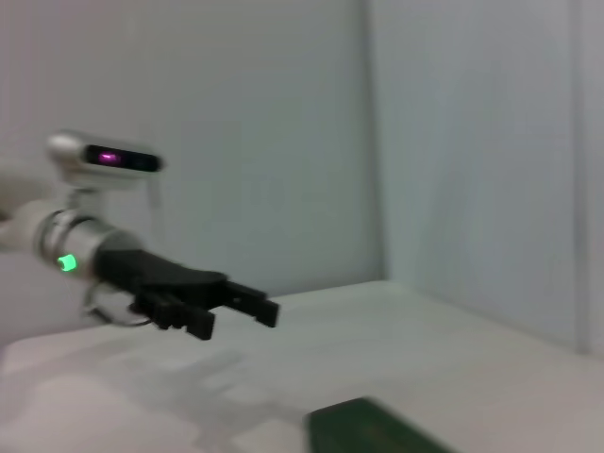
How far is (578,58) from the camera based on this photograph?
0.552m

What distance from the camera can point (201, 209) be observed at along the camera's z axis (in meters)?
0.835

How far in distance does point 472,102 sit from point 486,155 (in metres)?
0.067

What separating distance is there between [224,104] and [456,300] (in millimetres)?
430

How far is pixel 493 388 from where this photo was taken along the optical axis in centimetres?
55.8

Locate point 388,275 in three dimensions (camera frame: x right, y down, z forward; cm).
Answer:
(13.8, 8.1, 98.6)

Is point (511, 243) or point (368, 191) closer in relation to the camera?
point (511, 243)

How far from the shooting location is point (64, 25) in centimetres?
71.3

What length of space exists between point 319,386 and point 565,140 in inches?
13.86

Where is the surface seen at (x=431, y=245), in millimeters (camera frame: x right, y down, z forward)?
(180, 26, 835)

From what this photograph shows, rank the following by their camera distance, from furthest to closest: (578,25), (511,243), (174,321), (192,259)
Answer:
(192,259) > (511,243) > (578,25) > (174,321)

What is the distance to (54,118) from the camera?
73.0cm

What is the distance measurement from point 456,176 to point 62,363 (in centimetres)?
53.3

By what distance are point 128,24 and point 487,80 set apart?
454mm

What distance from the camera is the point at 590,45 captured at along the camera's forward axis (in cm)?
53.7

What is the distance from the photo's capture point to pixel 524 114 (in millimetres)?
628

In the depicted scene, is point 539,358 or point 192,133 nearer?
point 539,358

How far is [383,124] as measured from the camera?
2.967 feet

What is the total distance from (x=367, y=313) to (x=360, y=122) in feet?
1.030

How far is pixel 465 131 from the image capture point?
2.367ft

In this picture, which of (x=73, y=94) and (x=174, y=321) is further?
(x=73, y=94)

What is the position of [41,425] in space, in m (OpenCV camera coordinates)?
(-0.240, 0.178, 0.520)

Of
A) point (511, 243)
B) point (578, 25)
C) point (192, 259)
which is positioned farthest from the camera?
point (192, 259)
